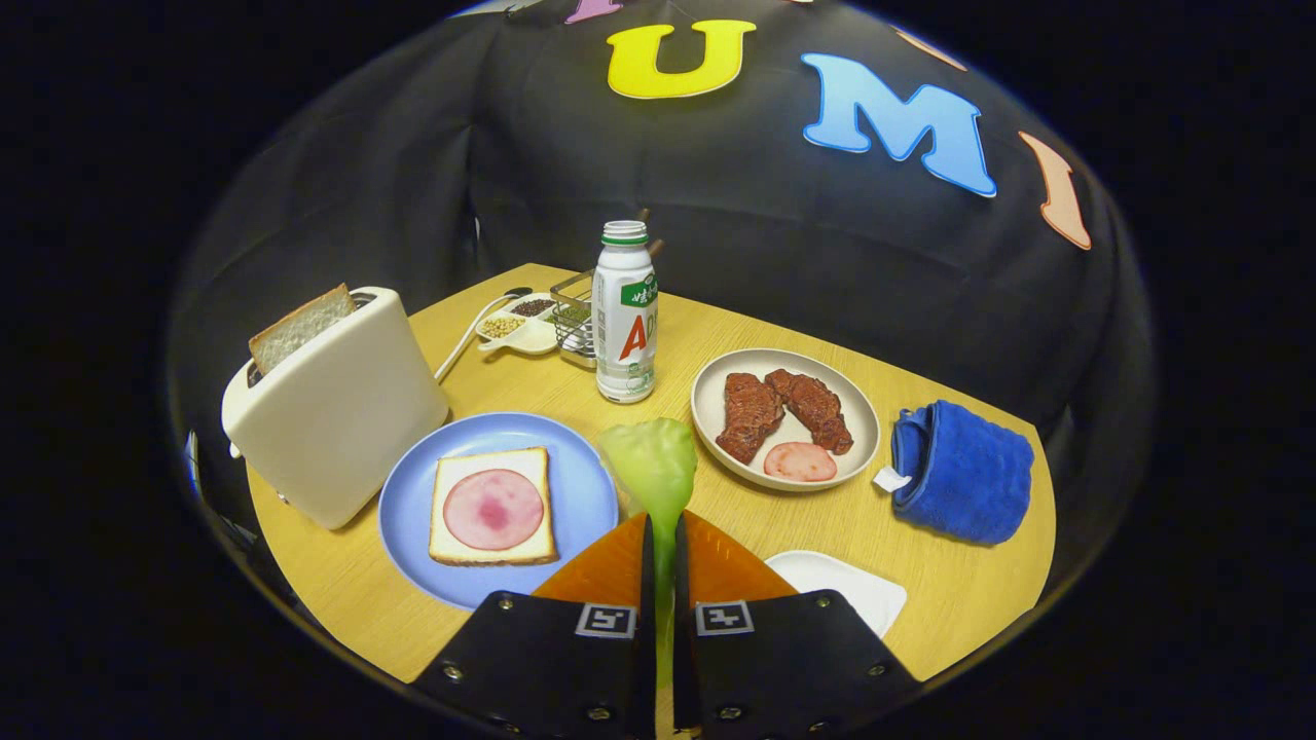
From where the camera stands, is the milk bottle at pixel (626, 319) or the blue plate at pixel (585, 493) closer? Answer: the blue plate
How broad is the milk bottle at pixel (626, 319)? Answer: 6.1 centimeters
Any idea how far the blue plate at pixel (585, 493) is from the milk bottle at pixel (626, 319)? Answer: 17.6 centimeters
